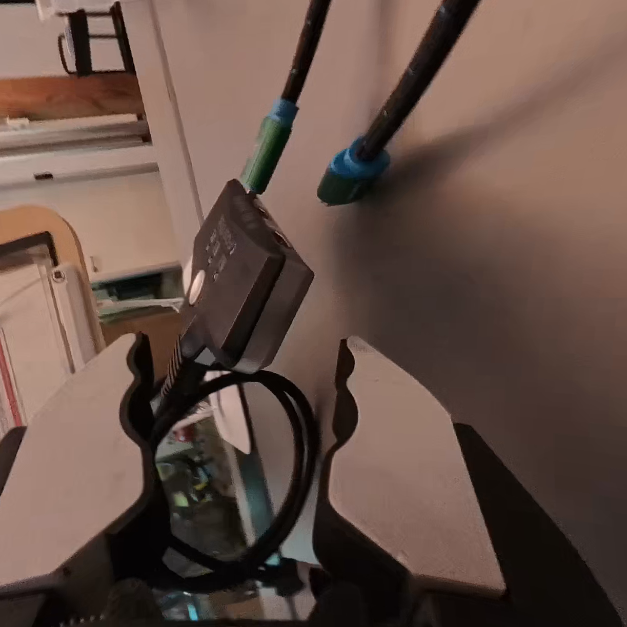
how far away is point column 181, row 25 from the camera in this shot
[millimetres]
=> 347 millimeters.
In terms of depth, which comes first from the camera: point column 600, row 331 or point column 203, row 465?
=> Point column 600, row 331.
How far is point column 181, row 25 located from point column 449, row 31 in millimetres?
=> 336 millimeters.
How far is point column 190, row 539 to point column 72, row 575 in millimetres?
=> 4020 millimeters.
Where along the depth axis is point column 12, row 544, counting from the camera in millimetres?
=> 55 millimeters.
Order point column 72, row 575 and point column 190, row 539 by distance to the camera: which is closest?
=> Point column 72, row 575.
Measure point column 203, row 465 to point column 600, row 331, straight line. [millimetres]
=> 5076 millimeters.
